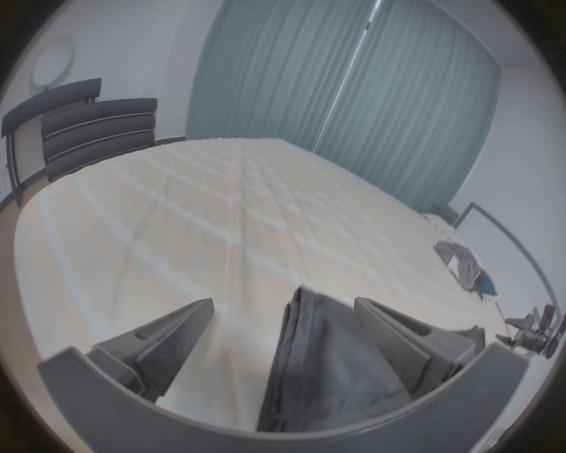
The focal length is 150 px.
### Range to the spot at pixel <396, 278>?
About 9 inches.

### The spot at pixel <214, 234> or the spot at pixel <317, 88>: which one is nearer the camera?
Looks like the spot at pixel <214, 234>.

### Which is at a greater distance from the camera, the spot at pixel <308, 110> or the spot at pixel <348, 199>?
The spot at pixel <308, 110> sits farther back.

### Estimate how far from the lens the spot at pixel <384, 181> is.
I'd say 53 inches.

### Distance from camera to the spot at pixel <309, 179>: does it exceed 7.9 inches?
yep

